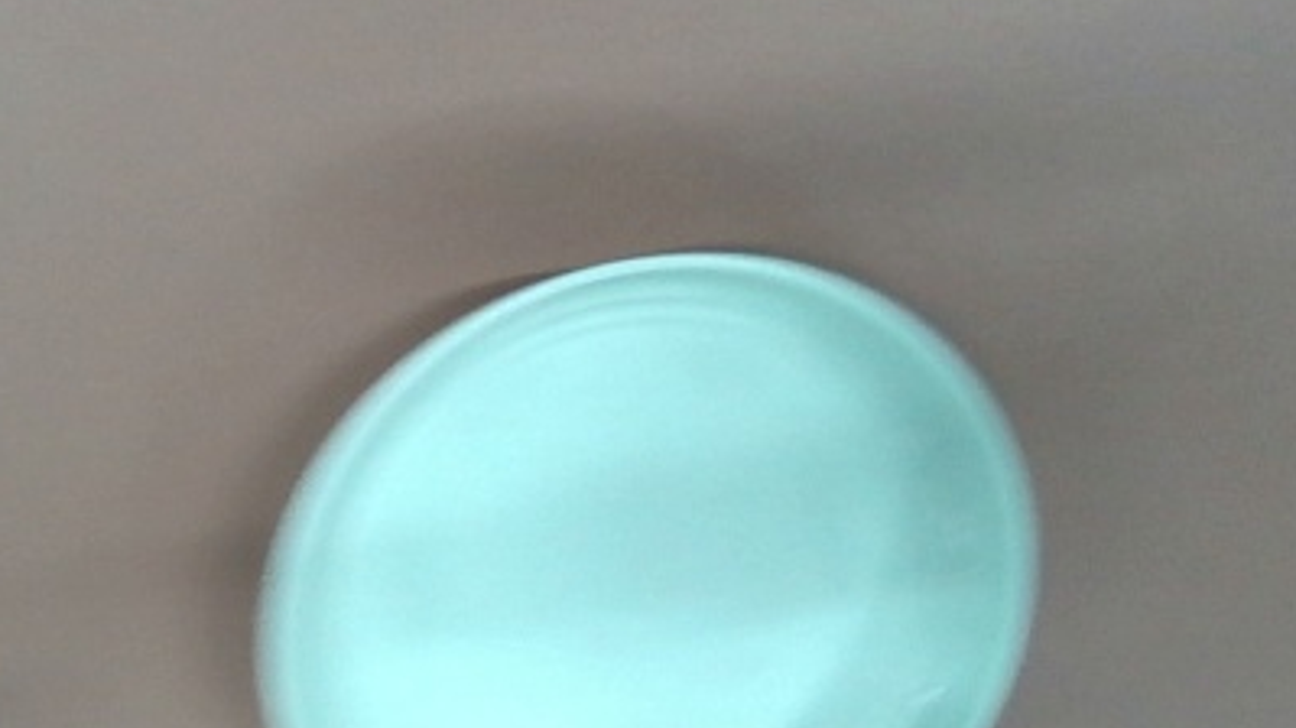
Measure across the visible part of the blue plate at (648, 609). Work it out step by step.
Physical size ~ 19.8 cm
Opposite edges: (264, 602), (1031, 602)
Apparent size = 1031 - 264 = 767 px
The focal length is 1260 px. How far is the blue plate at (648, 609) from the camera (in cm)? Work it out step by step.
Distance = focal length * physical size / apparent size = 1260 * 19.8 / 767 = 32.5 cm
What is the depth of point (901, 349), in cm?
30.2
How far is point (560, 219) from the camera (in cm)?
30.0
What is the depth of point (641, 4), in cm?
28.4
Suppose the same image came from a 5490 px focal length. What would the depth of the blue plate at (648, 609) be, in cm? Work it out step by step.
Distance = focal length * physical size / apparent size = 5490 * 19.8 / 767 = 141.7 cm
